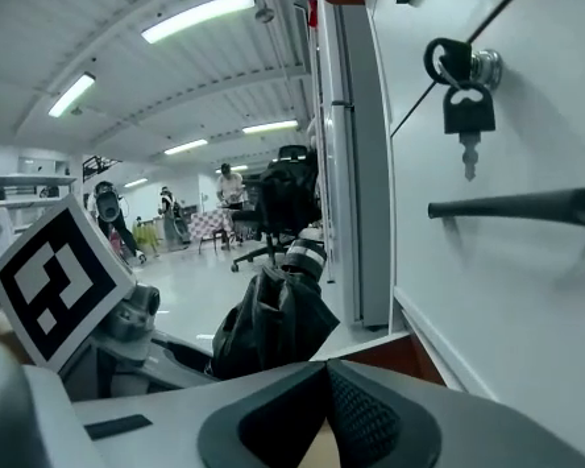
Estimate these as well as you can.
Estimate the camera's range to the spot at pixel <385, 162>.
490 mm

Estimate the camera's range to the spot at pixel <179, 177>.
4553 mm

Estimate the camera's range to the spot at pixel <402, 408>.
46 mm

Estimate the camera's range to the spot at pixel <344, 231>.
516 mm

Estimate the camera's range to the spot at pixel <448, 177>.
99 mm

